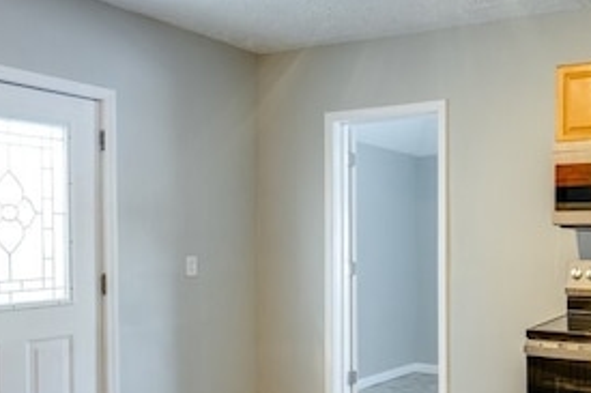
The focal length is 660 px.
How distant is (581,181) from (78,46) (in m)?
2.65

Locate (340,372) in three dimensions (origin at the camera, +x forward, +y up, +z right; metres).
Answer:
(4.27, -1.15, 0.31)

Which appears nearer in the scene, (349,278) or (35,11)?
(35,11)

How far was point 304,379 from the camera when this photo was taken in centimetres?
440

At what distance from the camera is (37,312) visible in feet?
11.8

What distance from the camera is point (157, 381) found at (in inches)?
159

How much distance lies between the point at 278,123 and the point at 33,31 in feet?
5.05

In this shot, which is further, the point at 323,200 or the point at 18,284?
the point at 323,200

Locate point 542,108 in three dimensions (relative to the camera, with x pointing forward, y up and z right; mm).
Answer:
(3403, 485, 1335)

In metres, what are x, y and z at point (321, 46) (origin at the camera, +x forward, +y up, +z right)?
(4.43, 0.97, 0.20)

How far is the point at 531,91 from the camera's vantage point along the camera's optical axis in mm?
3460

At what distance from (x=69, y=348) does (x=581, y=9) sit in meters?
3.21

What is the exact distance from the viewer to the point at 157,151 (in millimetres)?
4143

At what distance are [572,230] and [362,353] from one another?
273 cm

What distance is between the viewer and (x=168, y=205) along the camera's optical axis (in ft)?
13.7

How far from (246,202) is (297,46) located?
3.59 ft

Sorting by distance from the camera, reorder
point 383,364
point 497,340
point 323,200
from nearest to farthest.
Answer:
point 497,340 < point 323,200 < point 383,364

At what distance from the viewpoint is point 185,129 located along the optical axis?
4304 mm

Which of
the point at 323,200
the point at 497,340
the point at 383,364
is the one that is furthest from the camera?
the point at 383,364

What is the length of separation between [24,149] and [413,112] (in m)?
2.03

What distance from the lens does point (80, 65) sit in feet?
12.5

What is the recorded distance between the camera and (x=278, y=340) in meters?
4.56

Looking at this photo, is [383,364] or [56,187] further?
[383,364]
